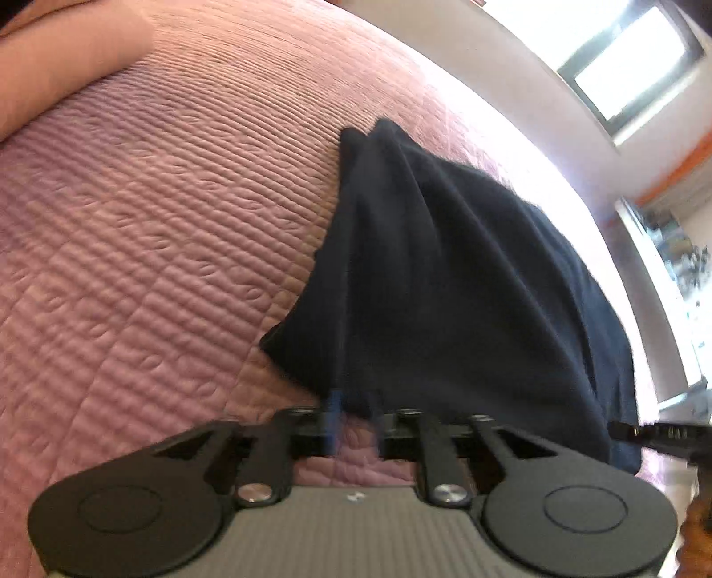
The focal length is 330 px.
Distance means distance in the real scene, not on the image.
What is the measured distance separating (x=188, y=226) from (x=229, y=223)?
0.026 meters

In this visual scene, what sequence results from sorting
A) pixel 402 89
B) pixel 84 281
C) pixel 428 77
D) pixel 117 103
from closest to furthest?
pixel 84 281 < pixel 117 103 < pixel 402 89 < pixel 428 77

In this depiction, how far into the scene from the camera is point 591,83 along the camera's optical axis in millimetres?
1224

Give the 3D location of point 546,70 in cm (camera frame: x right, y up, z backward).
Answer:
(105.0, 133.3, -123.6)

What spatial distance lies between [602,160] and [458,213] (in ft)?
6.991

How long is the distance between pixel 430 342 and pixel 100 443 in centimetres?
17.3

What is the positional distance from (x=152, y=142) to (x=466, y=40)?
6.133 ft

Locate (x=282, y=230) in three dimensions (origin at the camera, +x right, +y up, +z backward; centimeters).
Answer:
(-4.7, 5.3, -20.9)

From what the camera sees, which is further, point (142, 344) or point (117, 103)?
point (117, 103)

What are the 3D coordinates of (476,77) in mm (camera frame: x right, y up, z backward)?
(671, 1299, -1413)

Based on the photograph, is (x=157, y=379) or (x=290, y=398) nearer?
(x=157, y=379)

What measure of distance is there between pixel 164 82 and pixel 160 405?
11.62 inches

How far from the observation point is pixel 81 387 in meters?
0.107

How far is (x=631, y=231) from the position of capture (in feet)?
4.679

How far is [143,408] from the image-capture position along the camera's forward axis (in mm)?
119

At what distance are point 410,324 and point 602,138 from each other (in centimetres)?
216.6

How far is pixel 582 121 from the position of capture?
136.9 cm

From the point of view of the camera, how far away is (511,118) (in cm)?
152.4

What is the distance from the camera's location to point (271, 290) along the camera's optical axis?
0.183m

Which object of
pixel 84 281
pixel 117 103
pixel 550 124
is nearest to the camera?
pixel 84 281

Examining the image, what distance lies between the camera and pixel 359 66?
1.586ft

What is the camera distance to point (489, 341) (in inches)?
7.40

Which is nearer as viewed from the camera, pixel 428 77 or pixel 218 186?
pixel 218 186
